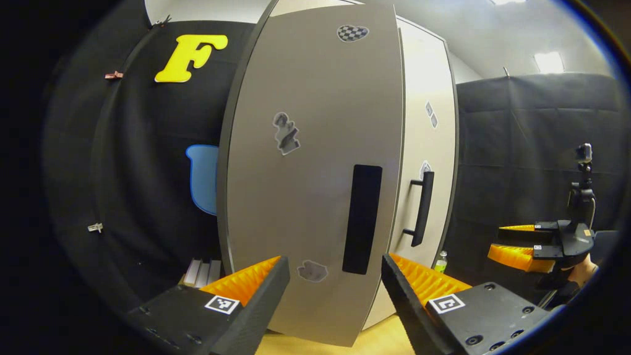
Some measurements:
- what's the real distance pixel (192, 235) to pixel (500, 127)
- 178.3 centimetres
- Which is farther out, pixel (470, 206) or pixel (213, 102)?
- pixel (470, 206)
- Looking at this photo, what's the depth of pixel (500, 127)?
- 74.4 centimetres
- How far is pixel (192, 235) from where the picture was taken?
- 76.3 centimetres
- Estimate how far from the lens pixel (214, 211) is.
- 80.6 centimetres
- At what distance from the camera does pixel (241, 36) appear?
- 71.8 centimetres
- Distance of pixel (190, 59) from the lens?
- 62.9 centimetres
